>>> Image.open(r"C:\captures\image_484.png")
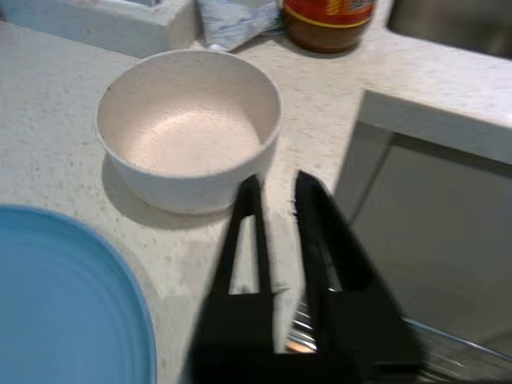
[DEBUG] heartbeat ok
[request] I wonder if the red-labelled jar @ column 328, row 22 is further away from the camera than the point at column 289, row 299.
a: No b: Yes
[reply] b
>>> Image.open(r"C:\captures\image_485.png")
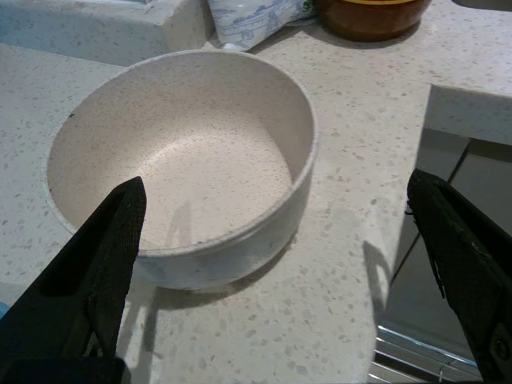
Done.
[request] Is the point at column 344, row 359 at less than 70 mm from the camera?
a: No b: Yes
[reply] a
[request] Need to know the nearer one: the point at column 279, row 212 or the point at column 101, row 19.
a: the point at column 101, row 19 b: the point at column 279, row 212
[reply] b
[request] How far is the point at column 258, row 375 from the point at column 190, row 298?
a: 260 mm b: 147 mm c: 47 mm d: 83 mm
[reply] c
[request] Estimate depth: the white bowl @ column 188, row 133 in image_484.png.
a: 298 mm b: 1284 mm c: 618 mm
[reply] a
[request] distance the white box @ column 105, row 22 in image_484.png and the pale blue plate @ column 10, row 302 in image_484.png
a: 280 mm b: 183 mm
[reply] a
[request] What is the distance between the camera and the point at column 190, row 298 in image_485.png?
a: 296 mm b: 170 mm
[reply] b
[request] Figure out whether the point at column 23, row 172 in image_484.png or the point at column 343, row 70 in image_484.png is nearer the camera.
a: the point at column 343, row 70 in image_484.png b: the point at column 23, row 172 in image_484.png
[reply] b
